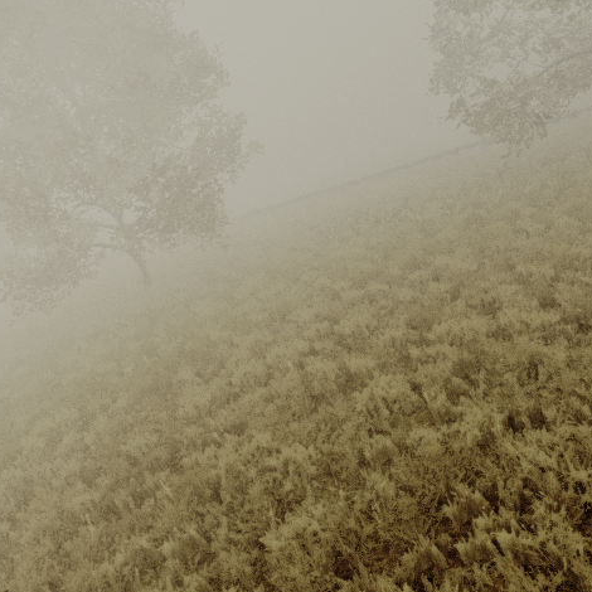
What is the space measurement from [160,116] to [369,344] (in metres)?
14.0

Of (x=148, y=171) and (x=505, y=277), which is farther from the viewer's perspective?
(x=148, y=171)

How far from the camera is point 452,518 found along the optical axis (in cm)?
414

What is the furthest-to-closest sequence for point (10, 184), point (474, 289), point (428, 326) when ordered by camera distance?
1. point (10, 184)
2. point (474, 289)
3. point (428, 326)

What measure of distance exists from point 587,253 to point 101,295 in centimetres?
2105

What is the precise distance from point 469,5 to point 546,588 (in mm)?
16805

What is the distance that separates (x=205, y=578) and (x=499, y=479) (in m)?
3.16

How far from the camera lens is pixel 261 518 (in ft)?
15.1

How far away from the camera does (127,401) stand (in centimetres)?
808

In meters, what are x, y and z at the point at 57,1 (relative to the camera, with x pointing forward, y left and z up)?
(14.73, 9.59, 11.81)

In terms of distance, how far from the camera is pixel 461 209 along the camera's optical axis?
14.4m

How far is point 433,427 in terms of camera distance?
5293mm

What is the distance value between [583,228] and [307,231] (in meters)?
11.8

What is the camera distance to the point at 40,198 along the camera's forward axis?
47.0 ft

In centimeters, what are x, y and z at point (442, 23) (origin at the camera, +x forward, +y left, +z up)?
(1880, -691, 1297)

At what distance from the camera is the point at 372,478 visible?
174 inches

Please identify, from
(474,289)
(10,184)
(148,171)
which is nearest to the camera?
(474,289)

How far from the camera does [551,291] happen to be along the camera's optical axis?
745 centimetres

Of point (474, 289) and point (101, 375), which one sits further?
point (101, 375)

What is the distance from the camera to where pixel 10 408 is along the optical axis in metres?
9.90

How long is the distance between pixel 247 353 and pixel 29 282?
12.2 meters

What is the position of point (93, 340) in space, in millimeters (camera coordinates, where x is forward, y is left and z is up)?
(13954, 7202, -1562)

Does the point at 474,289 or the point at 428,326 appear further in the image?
the point at 474,289
